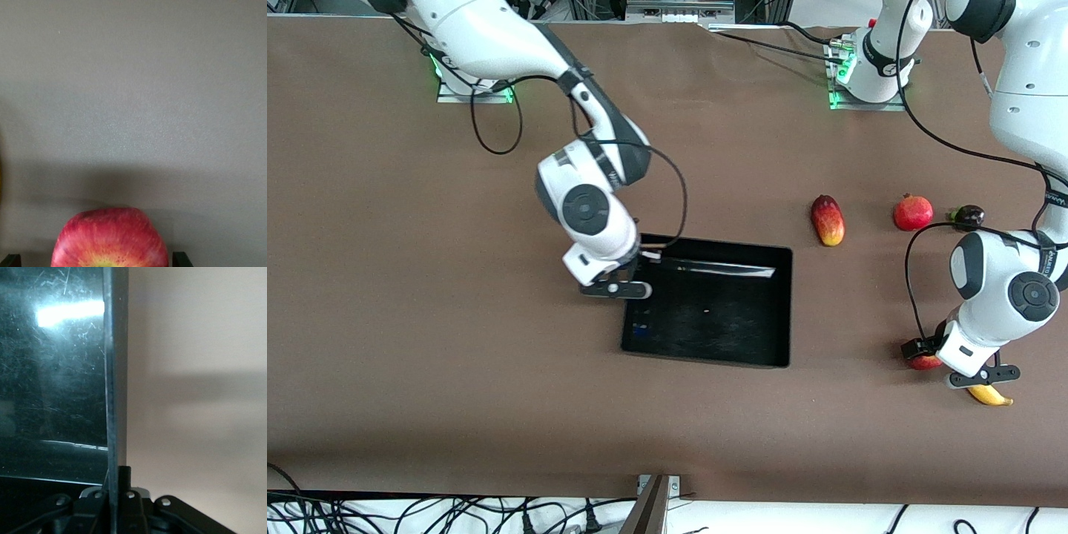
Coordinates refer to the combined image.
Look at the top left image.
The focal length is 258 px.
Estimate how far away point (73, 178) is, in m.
0.18
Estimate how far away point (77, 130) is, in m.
0.18
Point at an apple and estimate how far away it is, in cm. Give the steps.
Position in the image: (109, 265)
Endpoints: (50, 262), (167, 262)
Size in the image = 167 - 50 = 117 px
Real size ≈ 6.0 cm
Depth = focal length × real size / size in the image = 258 × 6.0 / 117 = 13.2 cm
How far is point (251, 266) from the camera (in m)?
0.18
